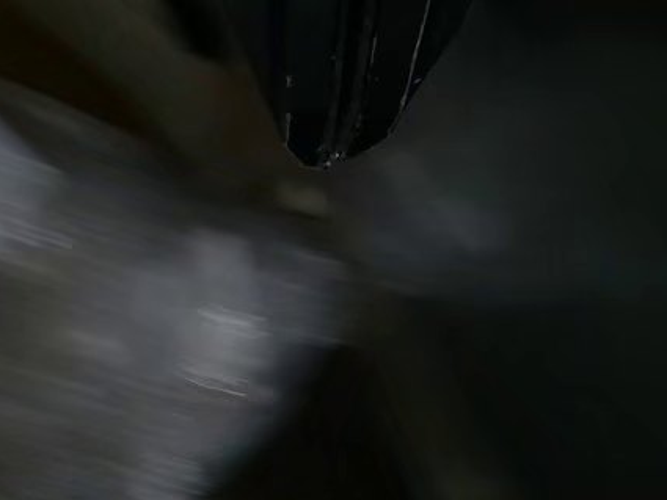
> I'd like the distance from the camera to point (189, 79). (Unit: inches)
33.5 in
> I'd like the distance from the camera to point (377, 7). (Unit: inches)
3.0 in
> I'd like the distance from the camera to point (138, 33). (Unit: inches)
32.1 in
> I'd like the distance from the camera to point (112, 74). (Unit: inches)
32.3 in
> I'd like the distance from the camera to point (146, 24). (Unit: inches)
32.1 in
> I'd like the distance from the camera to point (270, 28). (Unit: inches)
3.1 in
